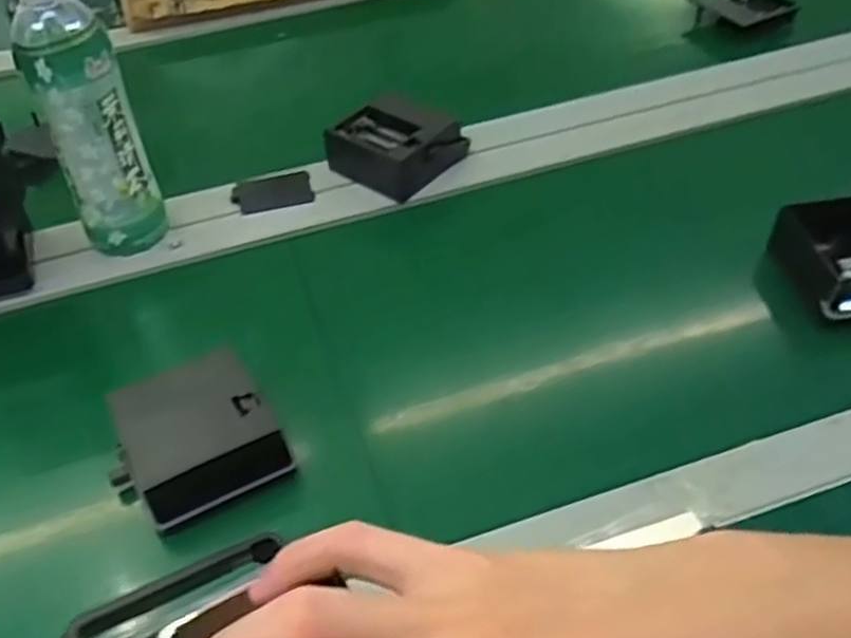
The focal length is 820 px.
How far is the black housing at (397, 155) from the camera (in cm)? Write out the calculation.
Endpoints: (348, 178), (440, 111)
Physical span ≈ 9.6 cm
Span in the image = √((440 - 348)² + (178 - 111)²) = 114 px
Depth = focal length × physical span / span in the image = 820 × 9.6 / 114 = 69.1 cm
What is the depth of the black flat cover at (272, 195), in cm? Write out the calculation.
Endpoints: (230, 200), (311, 185)
Physical span ≈ 6.9 cm
Span in the image = √((311 - 230)² + (200 - 185)²) = 82 px
Depth = focal length × physical span / span in the image = 820 × 6.9 / 82 = 69.0 cm
